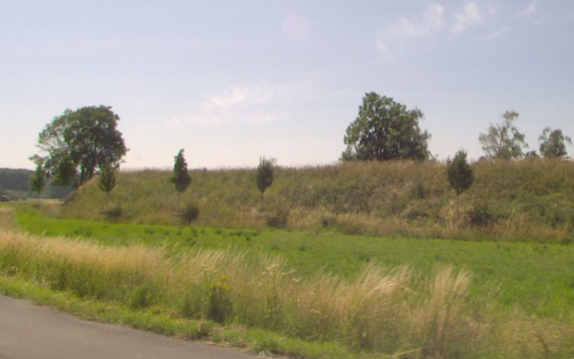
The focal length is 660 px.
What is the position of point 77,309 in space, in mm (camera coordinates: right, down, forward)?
(-3771, 2283, 12239)

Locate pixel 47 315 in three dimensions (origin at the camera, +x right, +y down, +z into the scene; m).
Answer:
(-4.11, 2.28, 11.74)

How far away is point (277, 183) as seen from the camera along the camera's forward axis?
6255 cm

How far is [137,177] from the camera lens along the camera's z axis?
250 feet

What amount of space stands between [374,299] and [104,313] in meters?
5.05

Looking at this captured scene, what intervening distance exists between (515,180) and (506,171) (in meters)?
1.70

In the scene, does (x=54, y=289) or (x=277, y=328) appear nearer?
(x=277, y=328)

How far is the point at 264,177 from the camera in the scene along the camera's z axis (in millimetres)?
57731

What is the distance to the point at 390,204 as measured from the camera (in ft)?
171

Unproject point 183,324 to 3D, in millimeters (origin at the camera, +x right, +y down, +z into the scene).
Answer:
(-1522, 2102, 9951)

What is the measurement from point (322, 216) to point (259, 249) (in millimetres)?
16648

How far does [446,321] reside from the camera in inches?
319

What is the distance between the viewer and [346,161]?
7068 cm

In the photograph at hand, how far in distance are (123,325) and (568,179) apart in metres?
42.6

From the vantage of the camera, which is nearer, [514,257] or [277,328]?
[277,328]

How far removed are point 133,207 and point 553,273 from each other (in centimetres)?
5119

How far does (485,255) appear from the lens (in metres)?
31.8

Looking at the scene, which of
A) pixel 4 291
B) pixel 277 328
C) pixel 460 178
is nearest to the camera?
pixel 277 328

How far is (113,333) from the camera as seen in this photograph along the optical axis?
9.96 meters

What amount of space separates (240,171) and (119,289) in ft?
176

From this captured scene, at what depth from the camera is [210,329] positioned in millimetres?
9717

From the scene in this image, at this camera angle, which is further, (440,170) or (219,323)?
(440,170)

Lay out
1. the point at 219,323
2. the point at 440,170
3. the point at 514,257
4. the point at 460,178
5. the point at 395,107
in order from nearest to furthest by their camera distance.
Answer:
the point at 219,323
the point at 514,257
the point at 460,178
the point at 440,170
the point at 395,107
